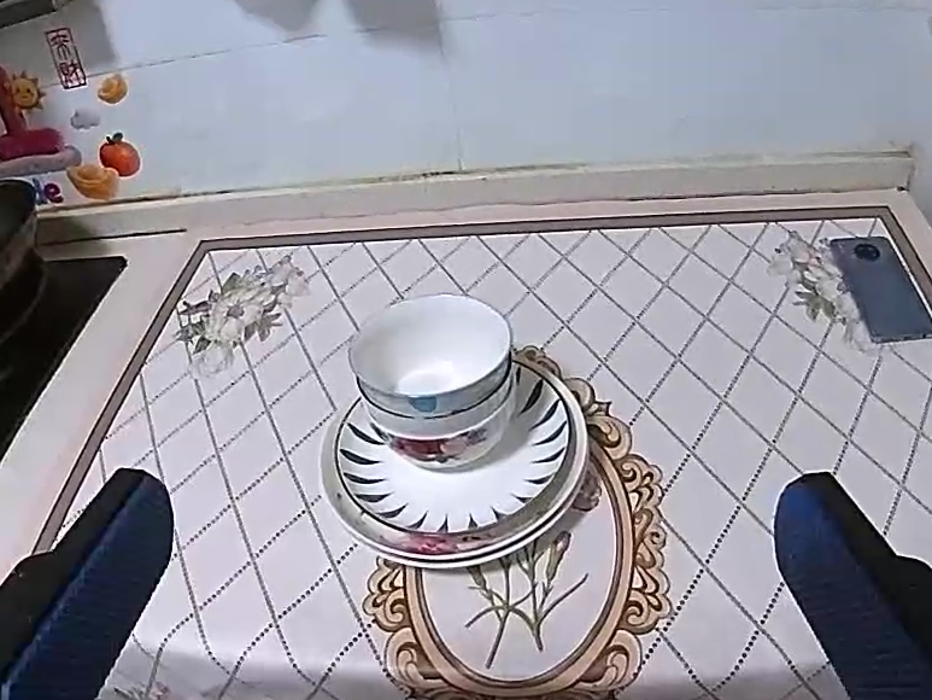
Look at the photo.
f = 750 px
| the white bowl at [426, 357] measured width | 114 millimetres |
| depth to the white bowl at [426, 357] | 564 millimetres |
| measured distance the phone at [895, 313] to the white bowl at [426, 357] | 461 millimetres |
| farther of the plate at [513, 471] and the phone | the phone |
